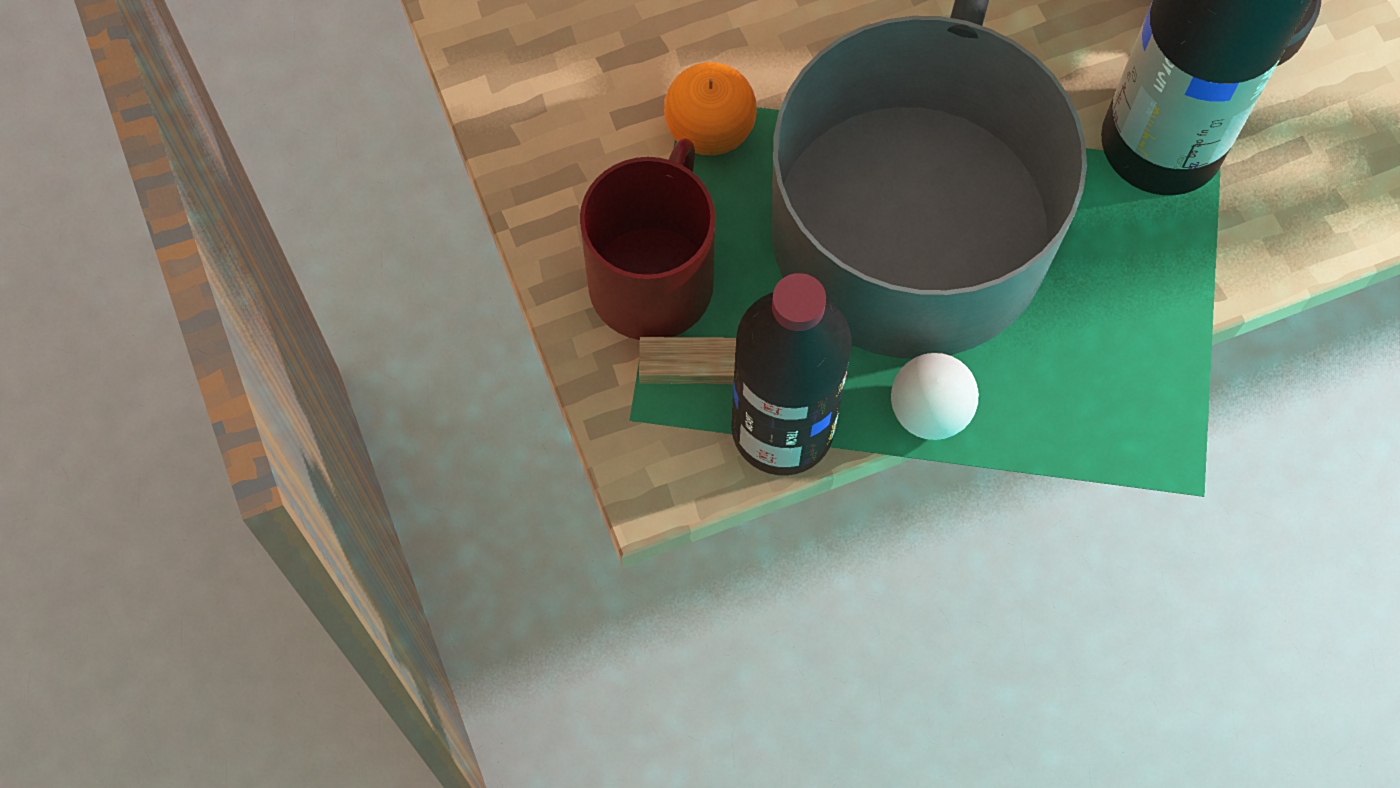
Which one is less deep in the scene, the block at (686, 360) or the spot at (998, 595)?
the block at (686, 360)
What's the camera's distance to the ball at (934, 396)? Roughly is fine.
1.2 m
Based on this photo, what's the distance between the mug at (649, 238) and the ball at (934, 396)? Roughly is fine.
0.2 m
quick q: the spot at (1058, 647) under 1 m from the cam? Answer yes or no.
no
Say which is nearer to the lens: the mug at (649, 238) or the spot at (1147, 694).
the mug at (649, 238)
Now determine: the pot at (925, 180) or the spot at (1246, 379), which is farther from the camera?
the spot at (1246, 379)
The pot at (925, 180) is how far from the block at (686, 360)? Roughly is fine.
0.2 m
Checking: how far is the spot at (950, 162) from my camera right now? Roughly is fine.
1.3 m
